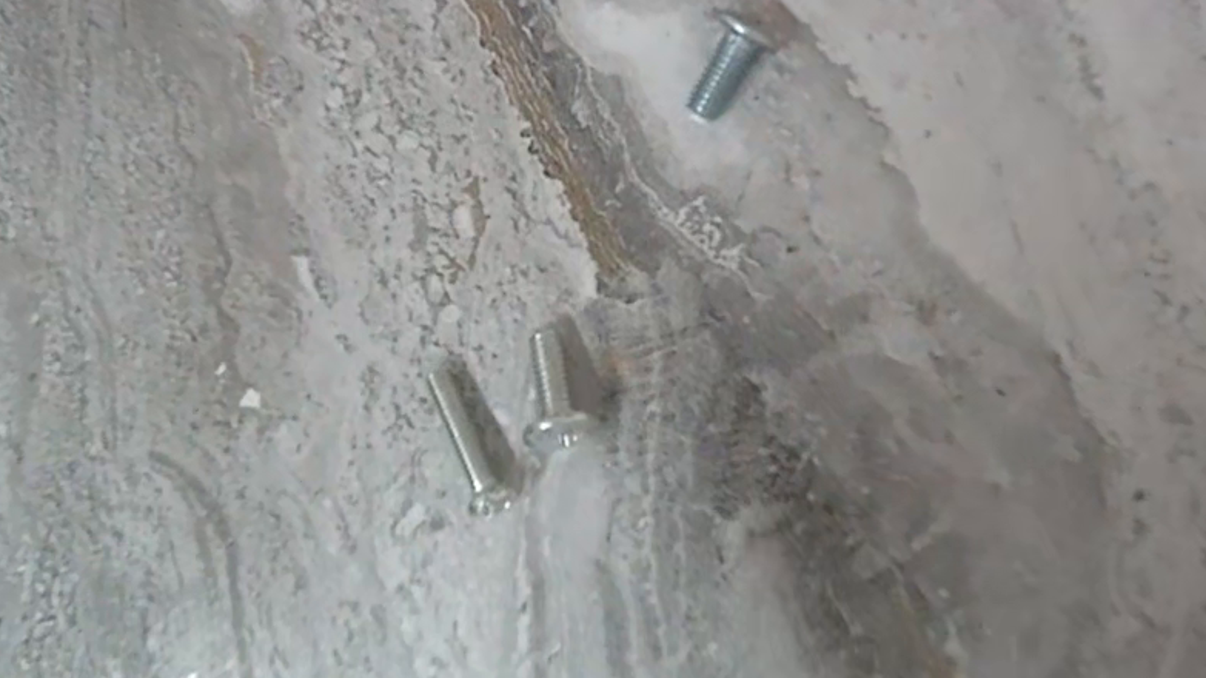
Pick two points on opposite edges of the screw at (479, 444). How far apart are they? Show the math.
Real span ≈ 2.2 cm
Endpoints: (442, 359), (503, 499)
Apparent span = √((503 − 442)² + (499 − 359)²) = 153 px
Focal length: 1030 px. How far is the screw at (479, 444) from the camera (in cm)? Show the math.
Depth = focal length × real span / apparent span = 1030 × 2.2 / 153 = 14.8 cm
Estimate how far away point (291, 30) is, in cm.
18.6
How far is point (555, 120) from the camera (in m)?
0.171
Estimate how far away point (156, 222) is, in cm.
18.4
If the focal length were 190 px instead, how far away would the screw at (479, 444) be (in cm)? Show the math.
Depth = focal length × real span / apparent span = 190 × 2.2 / 153 = 2.7 cm
